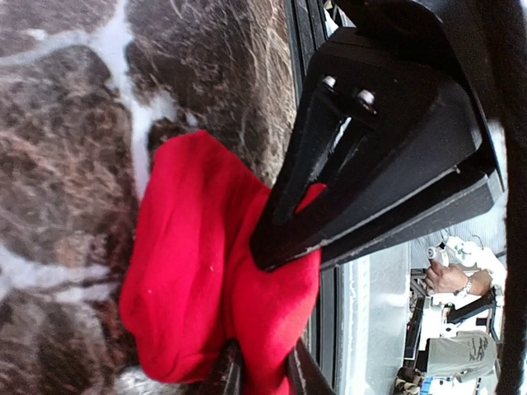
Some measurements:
Input: Does the bright red fabric sock located at (196, 292) lie closer than 6 cm to the tips of the claw? (yes/no)
Output: yes
